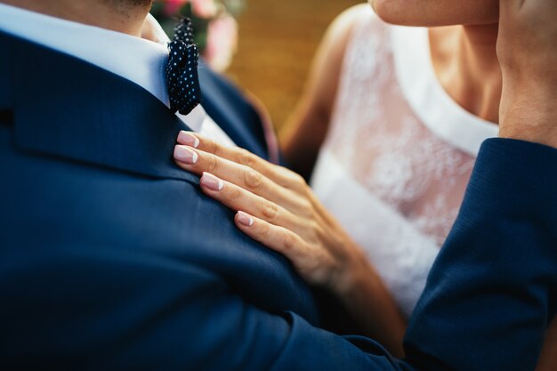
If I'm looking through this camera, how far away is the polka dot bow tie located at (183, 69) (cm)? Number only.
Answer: 56.3
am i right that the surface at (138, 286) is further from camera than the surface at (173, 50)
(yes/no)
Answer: No
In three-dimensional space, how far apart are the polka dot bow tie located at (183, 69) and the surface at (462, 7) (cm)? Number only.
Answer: 22.5
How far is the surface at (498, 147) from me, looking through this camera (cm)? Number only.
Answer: 57.5
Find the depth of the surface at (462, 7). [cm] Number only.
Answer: 63.3
